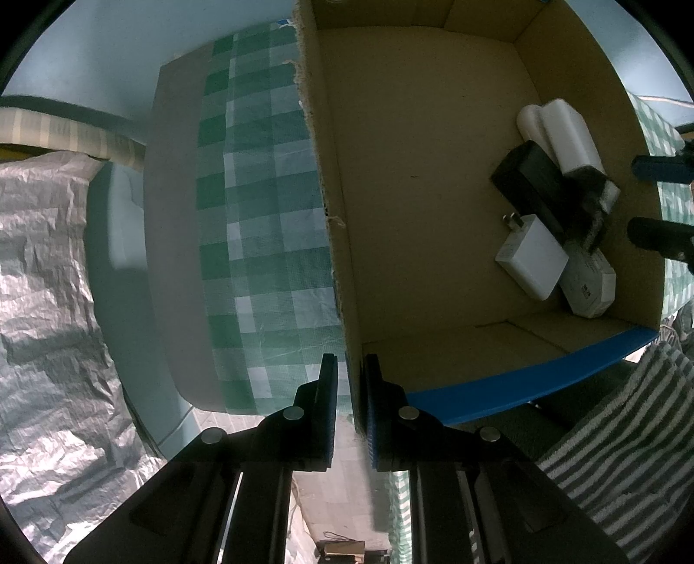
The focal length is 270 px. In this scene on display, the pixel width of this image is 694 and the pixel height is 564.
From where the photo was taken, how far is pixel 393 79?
0.543ft

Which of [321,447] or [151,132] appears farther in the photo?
[151,132]

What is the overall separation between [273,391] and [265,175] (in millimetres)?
180

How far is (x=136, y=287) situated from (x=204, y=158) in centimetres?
36.8

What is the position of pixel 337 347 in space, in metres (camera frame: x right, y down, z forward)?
(-0.006, 0.044, 0.207)

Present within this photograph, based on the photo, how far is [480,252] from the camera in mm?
182

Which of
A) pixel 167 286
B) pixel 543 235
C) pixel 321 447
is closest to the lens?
pixel 321 447

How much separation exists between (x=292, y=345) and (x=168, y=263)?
0.135 metres

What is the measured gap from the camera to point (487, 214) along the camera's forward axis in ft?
0.585

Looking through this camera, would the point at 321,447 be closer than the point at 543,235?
Yes

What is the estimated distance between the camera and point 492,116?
168mm

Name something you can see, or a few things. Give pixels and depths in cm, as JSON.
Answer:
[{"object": "green check cloth", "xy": [260, 208], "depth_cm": 19.3}]

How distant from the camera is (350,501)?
97.1 cm

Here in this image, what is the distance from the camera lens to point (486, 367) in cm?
13.3

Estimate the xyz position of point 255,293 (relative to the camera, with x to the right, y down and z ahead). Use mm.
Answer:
(-70, 2, 203)

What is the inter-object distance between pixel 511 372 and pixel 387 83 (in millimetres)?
222

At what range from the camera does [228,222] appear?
195 mm

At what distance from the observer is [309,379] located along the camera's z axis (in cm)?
21.3
